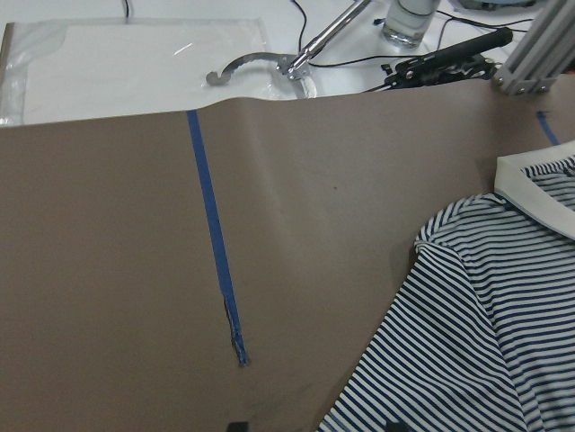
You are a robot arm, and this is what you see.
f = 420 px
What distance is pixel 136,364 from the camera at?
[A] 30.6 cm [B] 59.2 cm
A
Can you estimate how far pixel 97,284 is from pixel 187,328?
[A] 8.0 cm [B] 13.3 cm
A
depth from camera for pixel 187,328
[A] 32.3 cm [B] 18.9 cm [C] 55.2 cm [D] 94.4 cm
A
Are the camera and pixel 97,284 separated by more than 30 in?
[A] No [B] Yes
A
